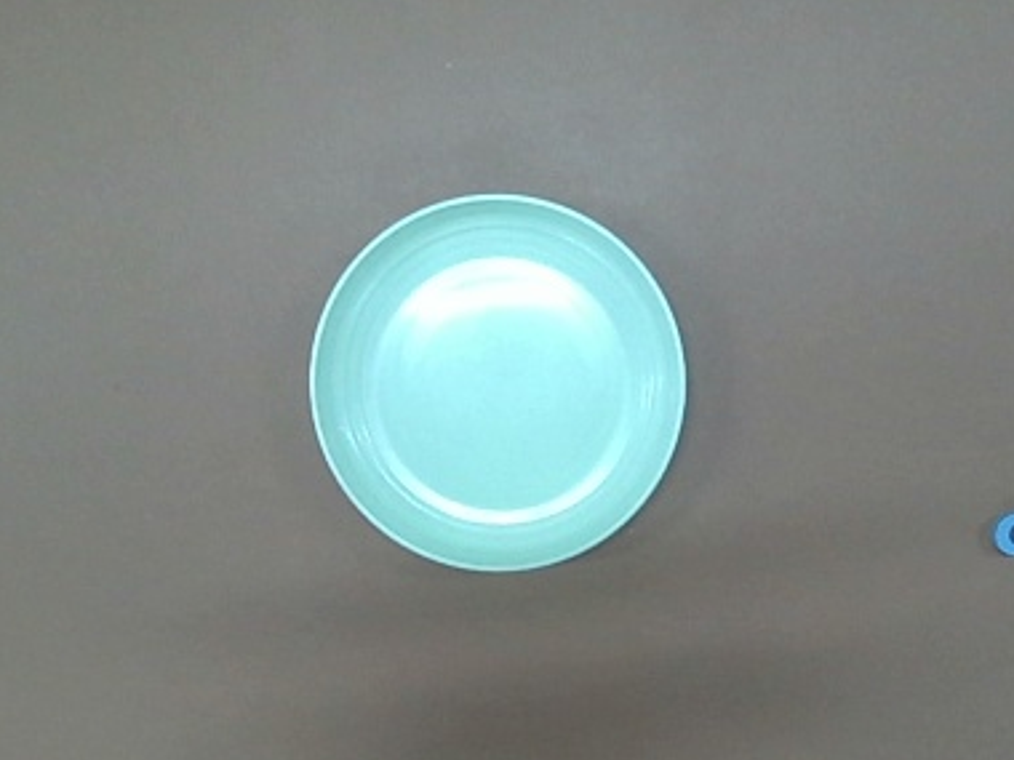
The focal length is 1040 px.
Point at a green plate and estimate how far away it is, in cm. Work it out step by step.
Location: (494, 369)
Edges: (310, 382), (684, 382)
Size in pixels = 684 − 310 = 374 px
Real size ≈ 19.7 cm
Depth = focal length × real size / size in pixels = 1040 × 19.7 / 374 = 54.8 cm
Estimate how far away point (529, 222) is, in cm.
53.9
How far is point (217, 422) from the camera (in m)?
0.574
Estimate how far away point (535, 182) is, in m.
0.550
